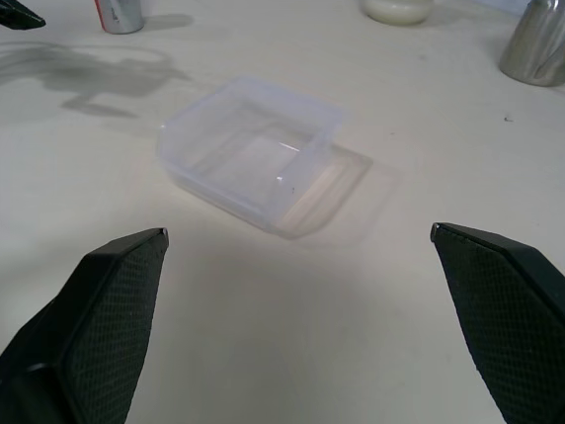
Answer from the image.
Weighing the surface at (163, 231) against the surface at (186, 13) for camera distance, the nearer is the surface at (163, 231).
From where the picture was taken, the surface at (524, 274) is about 3 inches away.
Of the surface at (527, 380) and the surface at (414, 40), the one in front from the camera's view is the surface at (527, 380).
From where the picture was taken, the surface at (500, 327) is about 3 inches away.
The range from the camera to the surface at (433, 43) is 19 inches.
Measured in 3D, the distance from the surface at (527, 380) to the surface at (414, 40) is 21 inches.
